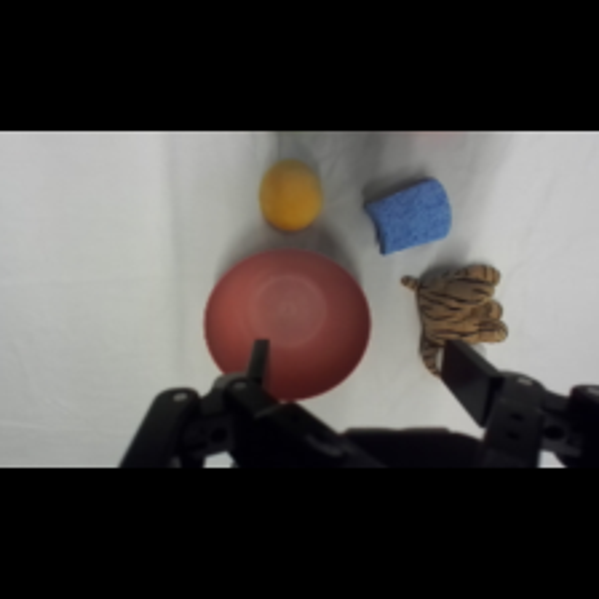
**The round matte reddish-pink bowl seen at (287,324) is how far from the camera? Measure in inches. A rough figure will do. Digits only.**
16

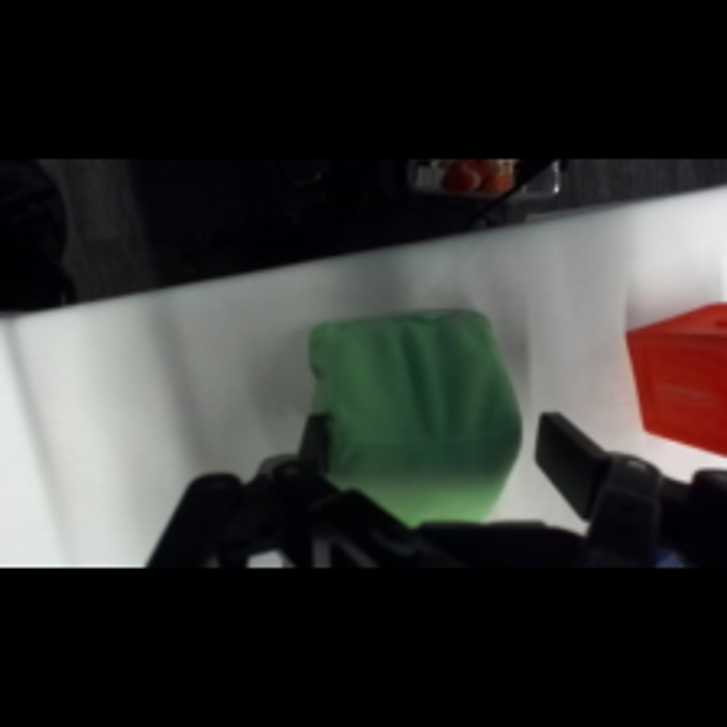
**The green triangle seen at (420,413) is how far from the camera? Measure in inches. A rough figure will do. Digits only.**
5

